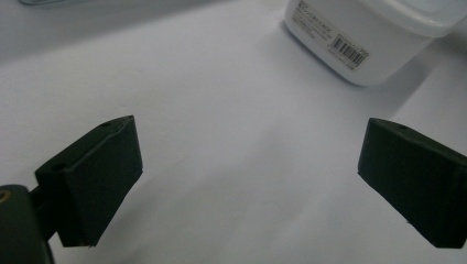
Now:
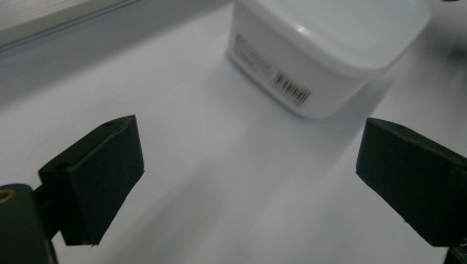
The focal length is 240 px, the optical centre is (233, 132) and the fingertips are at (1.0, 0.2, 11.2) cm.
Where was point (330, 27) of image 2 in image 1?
out of view
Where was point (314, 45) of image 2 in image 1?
[383, 1]
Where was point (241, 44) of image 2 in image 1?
[303, 10]
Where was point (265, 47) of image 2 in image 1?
[329, 10]
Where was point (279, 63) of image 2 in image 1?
[340, 25]
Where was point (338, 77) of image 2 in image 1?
[402, 34]
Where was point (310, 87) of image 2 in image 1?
[369, 47]
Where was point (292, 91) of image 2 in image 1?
[349, 54]
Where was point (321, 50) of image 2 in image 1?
[389, 5]
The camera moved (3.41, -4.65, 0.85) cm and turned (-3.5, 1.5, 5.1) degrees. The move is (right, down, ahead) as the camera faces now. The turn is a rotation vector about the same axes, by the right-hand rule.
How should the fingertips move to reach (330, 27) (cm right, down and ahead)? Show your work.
Match in image 1: out of view, so can't triangulate
Estimated depth: about 13.5 cm
Right of the camera = (x - centre x) * depth / focal length = (330 - 233) * 13.5 / 240 = 5.5 cm
Down from the camera = (y - centre y) * depth / focal length = (27 - 132) * 13.5 / 240 = -5.9 cm
From the fingertips = (right, down, depth) - fingertips = (5.5, -5.9, 13.5) - (1.0, 0.2, 11.2) = (4.5, -6.1, 2.3) cm
Would the fingertips close on that exact spot? no
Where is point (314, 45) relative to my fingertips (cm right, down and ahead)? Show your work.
Match in image 1: (383, 1)
Lens distortion: small
With the camera's turn undone = (383, 1) rotated by (3.5, -1.5, -5.1) degrees = (367, -30)
Disparity in y = -30 - 45 = -75 px
Pixels from centre = -30 - 132 = -162 px
Depth = (focal length * move down - pixels from centre * move ahead) / disparity = (240 * (-4.65) - (-162) * 0.85) / (-75) = (-1116 - (-137.7)) / (-75) = -978.3 / (-75) = 13.0 cm
Right of the camera = (x - centre x) * depth / focal length = (314 - 233) * 13.0 / 240 = 4.4 cm
Down from the camera = (y - centre y) * depth / focal length = (45 - 132) * 13.0 / 240 = -4.7 cm
From the fingertips = (right, down, depth) - fingertips = (4.4, -4.7, 13.0) - (1.0, 0.2, 11.2) = (3.4, -4.9, 1.8) cm
Would the fingertips close on that exact spot? no
